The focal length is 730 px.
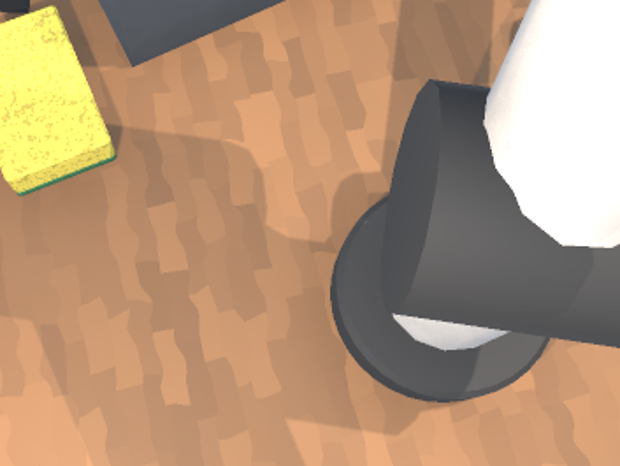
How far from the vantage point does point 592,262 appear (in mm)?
289

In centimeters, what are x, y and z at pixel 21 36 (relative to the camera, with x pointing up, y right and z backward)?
(13.5, -19.7, -48.8)

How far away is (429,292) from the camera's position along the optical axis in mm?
299

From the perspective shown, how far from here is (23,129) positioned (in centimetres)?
46.8

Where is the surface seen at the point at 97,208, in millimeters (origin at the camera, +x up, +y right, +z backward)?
(17, -146, -490)

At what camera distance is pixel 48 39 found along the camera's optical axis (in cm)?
48.9

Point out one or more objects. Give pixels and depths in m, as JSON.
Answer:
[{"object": "sponge", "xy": [36, 101], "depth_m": 0.475}]

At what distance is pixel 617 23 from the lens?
22.3 cm

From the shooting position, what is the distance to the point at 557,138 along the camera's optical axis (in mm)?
258

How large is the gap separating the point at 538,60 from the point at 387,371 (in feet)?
0.79

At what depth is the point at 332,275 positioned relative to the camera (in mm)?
483

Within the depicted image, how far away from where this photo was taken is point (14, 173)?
1.504 ft
